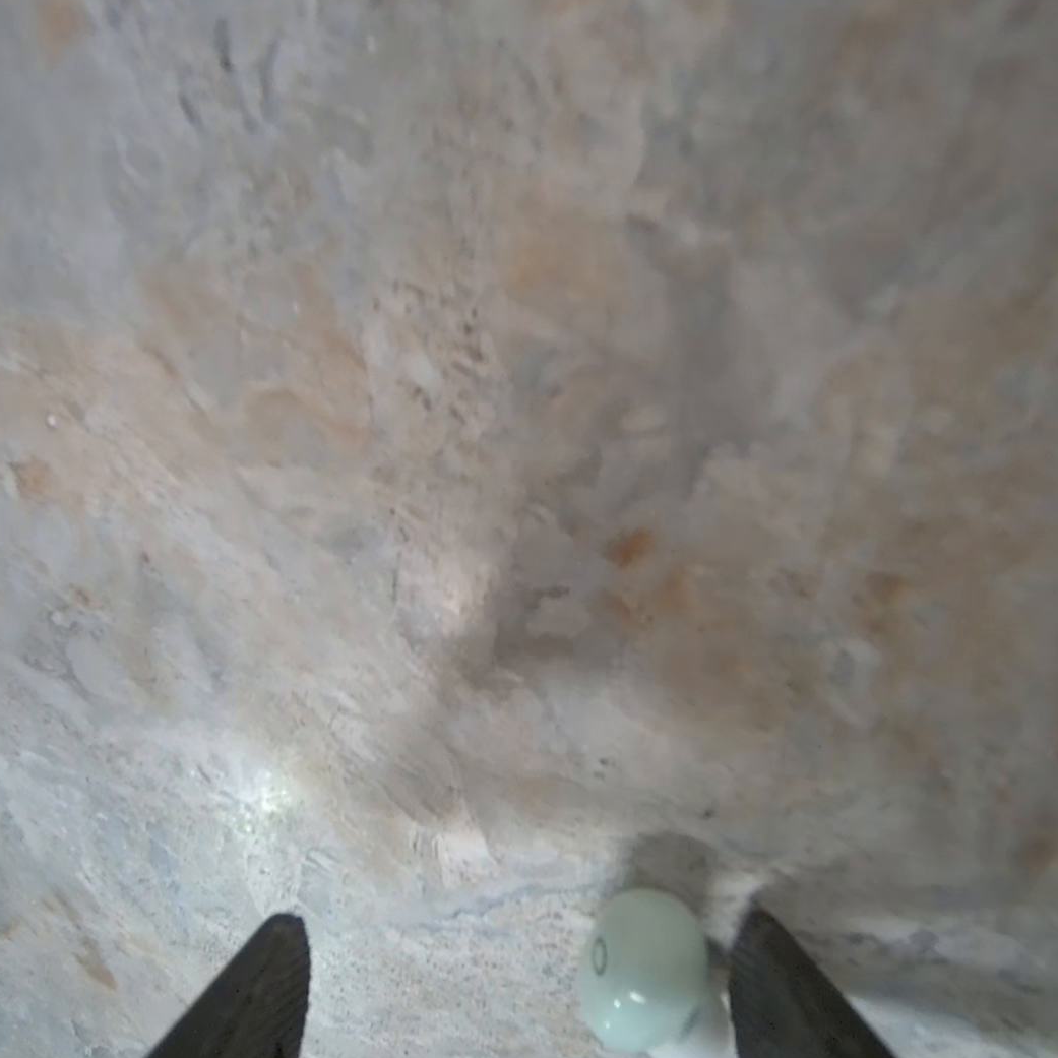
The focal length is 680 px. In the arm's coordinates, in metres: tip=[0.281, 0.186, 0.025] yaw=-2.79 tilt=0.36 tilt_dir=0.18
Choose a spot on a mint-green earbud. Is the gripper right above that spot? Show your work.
Mint-green earbud: at (643, 968)
Going straight down, the gripper lands at: (525, 885)
Offset right in the picture: about 0.019 m
Offset up in the picture: about 0.000 m
Picture right, in the arm's axes = (cos(yaw), sin(yaw)) = (cos(-2.79), sin(-2.79)) = (-0.939, -0.344)
Picture up, in the arm's axes = (-sin(yaw), cos(yaw)) = (0.344, -0.939)
Move = offset right * picture right + offset up * picture up = 0.019 * (-0.939, -0.344) + 0.000 * (0.344, -0.939) = (-0.018, -0.007) m
New position = tip + move = (0.281, 0.186) + (-0.018, -0.007) = (0.263, 0.179) m
Length of the move = sqrt((-0.018)^2 + (-0.007)^2) = 0.019 m
Lined up (within 0.02 m)? 0.019 < 0.02, so yes
